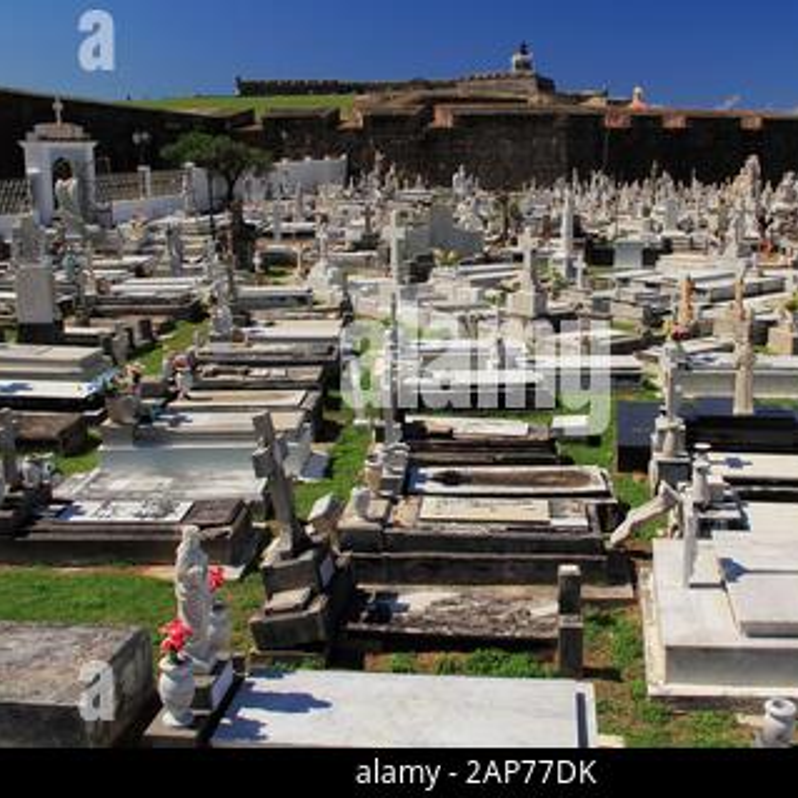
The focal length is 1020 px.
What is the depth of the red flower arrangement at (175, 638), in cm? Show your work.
Edge pixels: (174, 619), (174, 662)
Physical span ≈ 22.8 cm
Apparent span = 662 − 619 = 43 px
Distance from the camera = focal length × physical span / apparent span = 1020 × 22.8 / 43 = 540.8 cm
